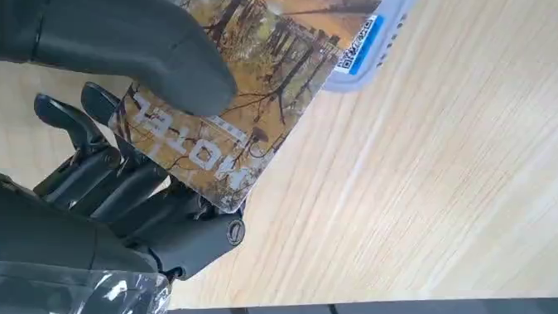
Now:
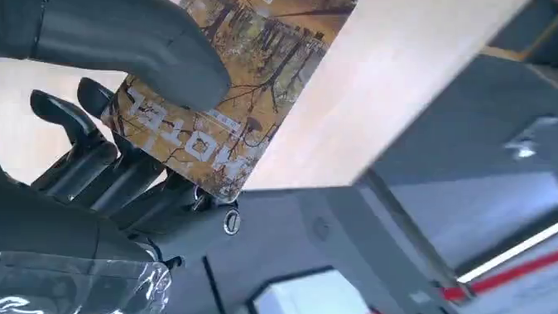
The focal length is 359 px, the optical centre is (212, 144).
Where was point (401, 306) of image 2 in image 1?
out of view
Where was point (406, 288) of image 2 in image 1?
out of view
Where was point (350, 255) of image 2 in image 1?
out of view
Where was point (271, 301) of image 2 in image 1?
out of view
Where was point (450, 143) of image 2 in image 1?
out of view
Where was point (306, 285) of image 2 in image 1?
out of view
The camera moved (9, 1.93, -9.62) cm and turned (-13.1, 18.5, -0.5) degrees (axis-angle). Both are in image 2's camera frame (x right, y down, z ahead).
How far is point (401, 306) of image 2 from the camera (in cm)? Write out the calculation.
Same point in image 1: out of view, so can't triangulate
Depth ≈ 108.1 cm
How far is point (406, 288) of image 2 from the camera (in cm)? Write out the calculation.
Same point in image 1: out of view, so can't triangulate
Depth ≈ 113.3 cm
